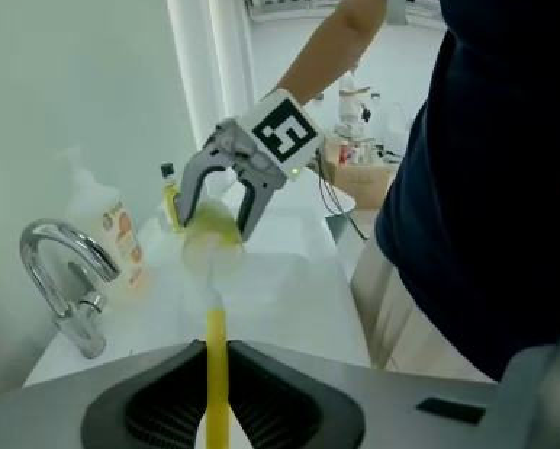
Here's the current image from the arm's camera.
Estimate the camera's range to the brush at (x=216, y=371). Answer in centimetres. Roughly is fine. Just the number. 9
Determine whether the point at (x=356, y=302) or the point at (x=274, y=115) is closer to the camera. point at (x=274, y=115)
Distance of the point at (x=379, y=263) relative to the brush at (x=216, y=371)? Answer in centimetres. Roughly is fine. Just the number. 33
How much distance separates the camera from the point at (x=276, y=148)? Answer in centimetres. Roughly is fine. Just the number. 23
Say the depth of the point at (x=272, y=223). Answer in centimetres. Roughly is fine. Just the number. 63
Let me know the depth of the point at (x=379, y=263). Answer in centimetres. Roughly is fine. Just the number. 36
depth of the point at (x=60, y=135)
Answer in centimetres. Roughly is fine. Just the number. 33
